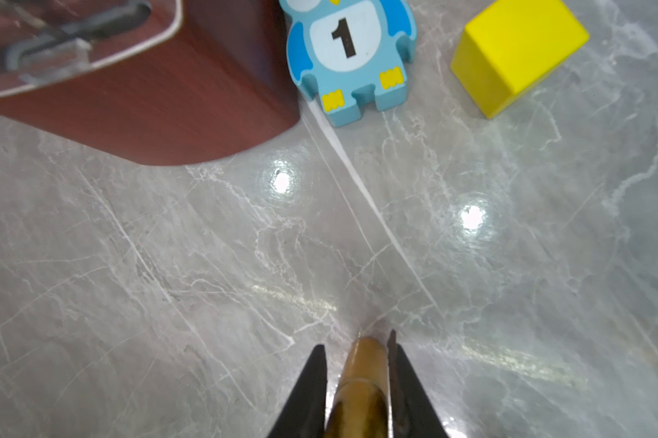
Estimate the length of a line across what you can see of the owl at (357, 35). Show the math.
Actual size ≈ 5.4 cm
Edges: (286, 48), (415, 25)
Size in the image = √((415 − 286)² + (48 − 25)²) = 131 px
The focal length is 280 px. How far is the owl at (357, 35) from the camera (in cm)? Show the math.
Distance from the camera = focal length × actual size ÷ size in the image = 280 × 5.4 ÷ 131 = 11.5 cm
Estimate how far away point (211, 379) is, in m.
0.138
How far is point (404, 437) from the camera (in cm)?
6.8
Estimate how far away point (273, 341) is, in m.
0.134
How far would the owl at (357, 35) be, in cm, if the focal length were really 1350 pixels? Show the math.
Distance from the camera = focal length × actual size ÷ size in the image = 1350 × 5.4 ÷ 131 = 55.6 cm
